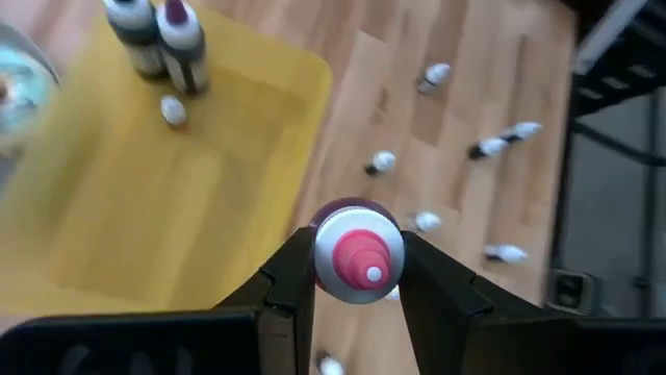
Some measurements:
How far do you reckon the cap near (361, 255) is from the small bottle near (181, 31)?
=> 0.230 m.
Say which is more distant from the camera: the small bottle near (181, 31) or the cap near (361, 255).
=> The small bottle.
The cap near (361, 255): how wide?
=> 0.016 m.
